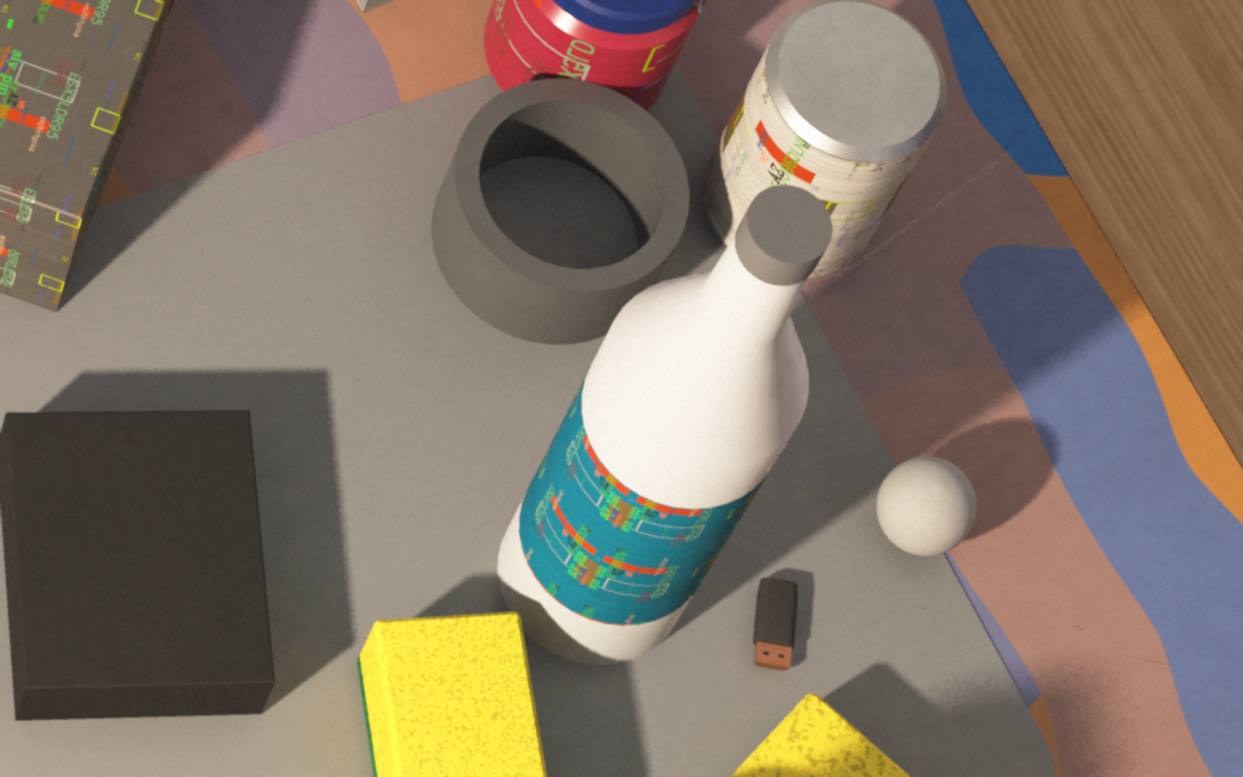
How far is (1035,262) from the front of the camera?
196.1cm

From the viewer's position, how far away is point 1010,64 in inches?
113.78

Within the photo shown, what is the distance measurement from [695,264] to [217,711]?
288 mm

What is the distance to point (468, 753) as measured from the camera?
1763 millimetres

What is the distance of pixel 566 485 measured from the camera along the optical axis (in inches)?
68.49

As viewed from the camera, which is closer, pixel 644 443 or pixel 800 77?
pixel 644 443

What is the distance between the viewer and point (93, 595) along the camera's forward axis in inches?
69.37

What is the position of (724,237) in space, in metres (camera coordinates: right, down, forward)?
(0.042, -0.062, 1.922)

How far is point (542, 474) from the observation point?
1.772m

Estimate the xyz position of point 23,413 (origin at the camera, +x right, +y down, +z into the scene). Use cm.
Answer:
(-22.7, 0.9, 178.8)

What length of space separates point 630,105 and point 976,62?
18.3 centimetres

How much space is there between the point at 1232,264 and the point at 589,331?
1.051 metres

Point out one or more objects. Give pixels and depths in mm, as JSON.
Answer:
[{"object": "box", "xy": [134, 564], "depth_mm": 1771}]

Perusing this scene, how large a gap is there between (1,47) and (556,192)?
0.249 meters

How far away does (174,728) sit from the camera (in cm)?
178.3

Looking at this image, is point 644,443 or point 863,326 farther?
point 863,326

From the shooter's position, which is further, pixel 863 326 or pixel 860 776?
pixel 863 326

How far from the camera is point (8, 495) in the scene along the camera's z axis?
5.847 ft
